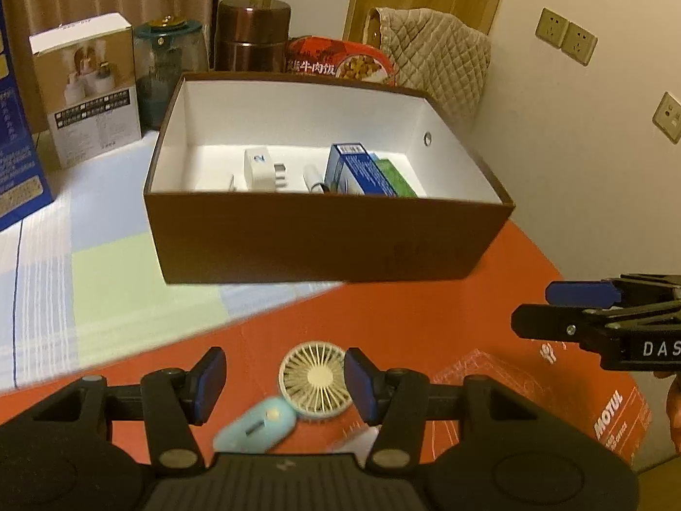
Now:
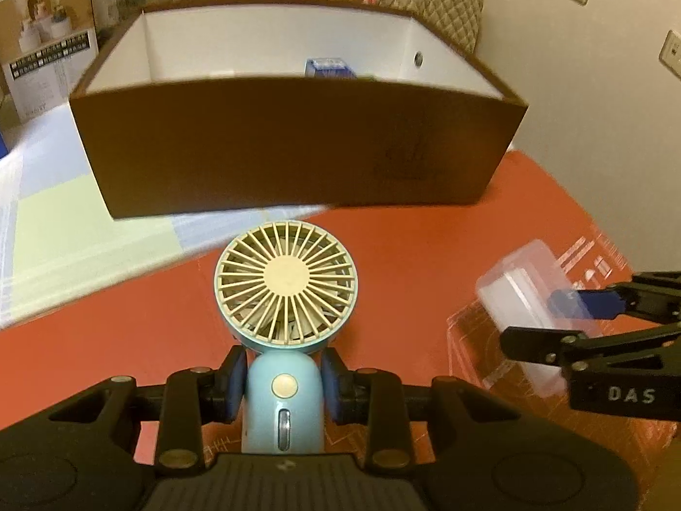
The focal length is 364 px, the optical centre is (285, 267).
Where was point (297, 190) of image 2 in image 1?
[323, 271]
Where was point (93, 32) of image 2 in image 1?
[134, 88]
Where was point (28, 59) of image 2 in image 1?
[72, 111]
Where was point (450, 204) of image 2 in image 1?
[444, 279]
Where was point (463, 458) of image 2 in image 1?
on the gripper
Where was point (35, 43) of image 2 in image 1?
[79, 96]
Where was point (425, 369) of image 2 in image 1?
hidden
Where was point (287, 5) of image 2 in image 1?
[316, 83]
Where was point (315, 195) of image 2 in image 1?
[335, 275]
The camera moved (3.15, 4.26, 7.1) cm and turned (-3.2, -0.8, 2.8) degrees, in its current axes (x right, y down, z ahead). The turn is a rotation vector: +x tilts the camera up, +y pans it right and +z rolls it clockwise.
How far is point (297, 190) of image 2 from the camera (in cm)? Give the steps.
In image 1: (323, 271)
Lens distortion: small
Corrected for the turn = (323, 271) rotated by (3.2, 0.8, -2.8) degrees = (328, 249)
Disparity in y = 249 − 190 = 59 px
Pixels from centre = 249 − 267 = -18 px
Depth = (focal length × move down − pixels from centre × move ahead) ÷ disparity = (364 × 4.26 − (-18) × 7.1) ÷ 59 = (1550.64 − (-127.8)) ÷ 59 = 1678.44 ÷ 59 = 28.4 cm
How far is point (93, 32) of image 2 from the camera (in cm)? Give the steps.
In image 1: (134, 88)
Lens distortion: too large to triangulate
Estimated depth ≈ 34.5 cm
